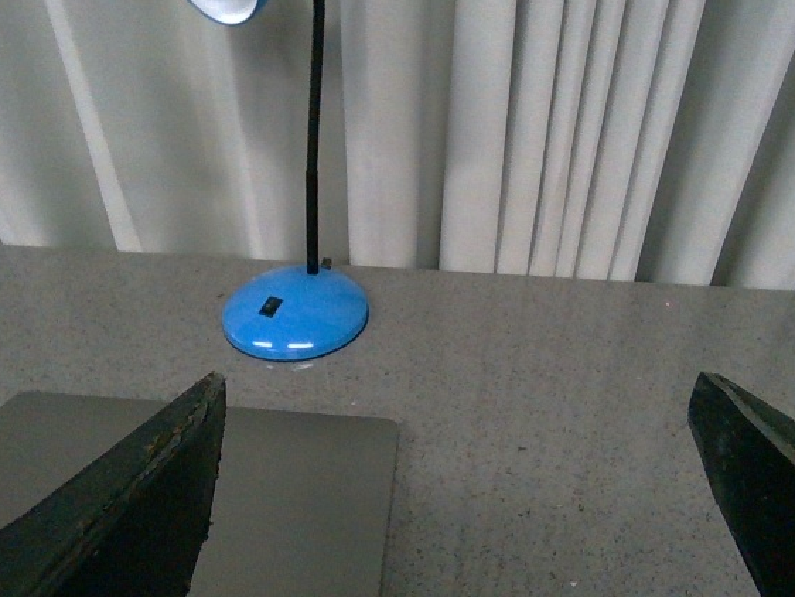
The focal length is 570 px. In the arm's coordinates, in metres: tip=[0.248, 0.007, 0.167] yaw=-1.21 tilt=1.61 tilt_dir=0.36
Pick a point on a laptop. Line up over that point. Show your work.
Laptop: pixel (304, 483)
Spot straight below the gripper: below the image
Error right in the image ~ -0.079 m
Error up in the image ~ 0.188 m
Image right, in the arm's axes = (cos(yaw), sin(yaw)) = (cos(-1.21), sin(-1.21)) = (0.353, -0.936)
Image up, in the arm's axes = (-sin(yaw), cos(yaw)) = (0.936, 0.353)
Move = error right * image right + error up * image up = -0.079 * (0.353, -0.936) + 0.188 * (0.936, 0.353) = (0.148, 0.140) m
Target = tip + move = (0.248, 0.007) + (0.148, 0.140) = (0.396, 0.147) m
Distance to move = sqrt(0.148**2 + 0.140**2) = 0.204 m
Lined up before the move (within 0.02 m)? 0.204 >= 0.02, so no
